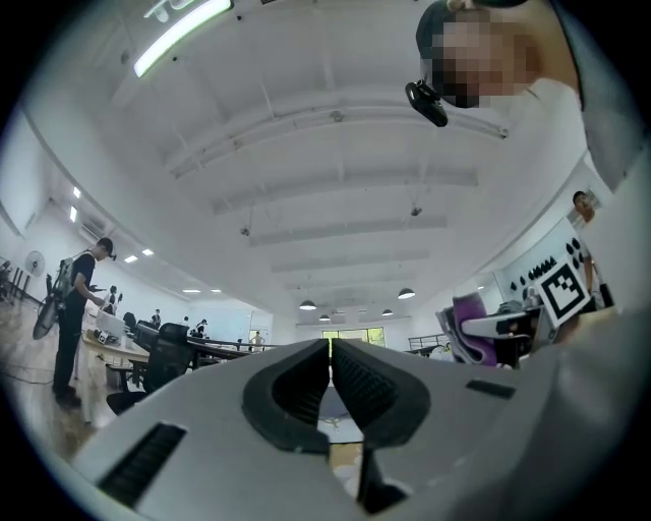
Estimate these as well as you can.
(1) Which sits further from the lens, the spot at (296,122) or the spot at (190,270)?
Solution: The spot at (190,270) is the more distant one.
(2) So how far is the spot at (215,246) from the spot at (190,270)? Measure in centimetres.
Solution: It comes to 83 cm.
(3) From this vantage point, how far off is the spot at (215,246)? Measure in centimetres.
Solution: 315 cm.
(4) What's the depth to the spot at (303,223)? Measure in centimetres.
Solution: Roughly 358 cm.
